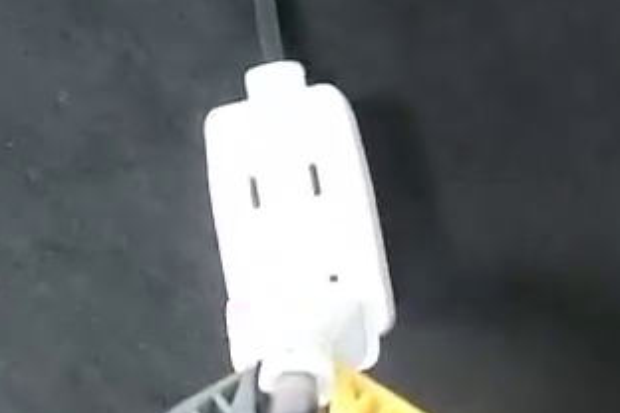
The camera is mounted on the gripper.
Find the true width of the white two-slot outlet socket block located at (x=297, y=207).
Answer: 2.9cm
